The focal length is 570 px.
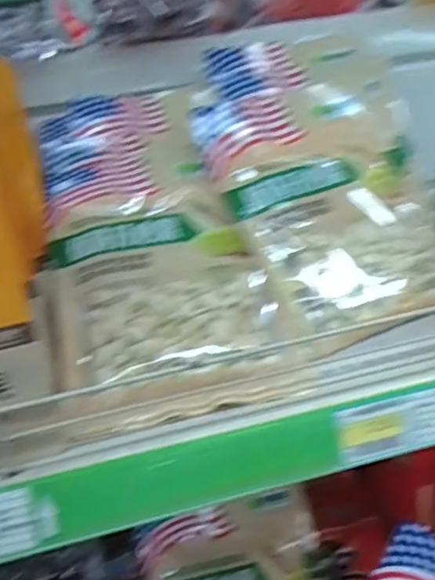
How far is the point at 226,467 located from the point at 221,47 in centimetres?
44.4

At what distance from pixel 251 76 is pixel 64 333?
32.0 cm

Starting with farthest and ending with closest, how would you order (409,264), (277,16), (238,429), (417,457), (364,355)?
(277,16), (417,457), (409,264), (364,355), (238,429)

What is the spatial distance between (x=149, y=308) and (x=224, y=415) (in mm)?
100

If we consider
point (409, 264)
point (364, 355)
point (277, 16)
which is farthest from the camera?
point (277, 16)

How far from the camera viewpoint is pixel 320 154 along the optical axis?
502 mm

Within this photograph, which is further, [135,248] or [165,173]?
[165,173]

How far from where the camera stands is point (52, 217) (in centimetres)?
47.1

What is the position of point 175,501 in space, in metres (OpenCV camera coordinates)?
(-0.027, 0.135, 0.360)

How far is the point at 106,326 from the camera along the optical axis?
415mm

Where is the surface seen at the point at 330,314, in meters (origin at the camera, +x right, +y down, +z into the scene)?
(0.086, 0.019, 0.437)

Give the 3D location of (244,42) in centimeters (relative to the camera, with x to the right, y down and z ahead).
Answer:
(2.9, -26.4, 61.5)

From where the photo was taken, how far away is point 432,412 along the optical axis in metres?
0.384

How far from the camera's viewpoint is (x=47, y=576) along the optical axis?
21.82 inches

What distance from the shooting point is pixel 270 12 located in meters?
0.654

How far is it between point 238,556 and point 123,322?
0.297 meters

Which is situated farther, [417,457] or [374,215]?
[417,457]

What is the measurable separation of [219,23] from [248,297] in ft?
1.221

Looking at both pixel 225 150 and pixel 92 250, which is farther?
pixel 225 150

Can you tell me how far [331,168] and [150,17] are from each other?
10.19 inches

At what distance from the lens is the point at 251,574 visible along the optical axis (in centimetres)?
55.8

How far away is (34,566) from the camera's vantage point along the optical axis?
556 mm

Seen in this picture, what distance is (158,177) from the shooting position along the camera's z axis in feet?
1.653
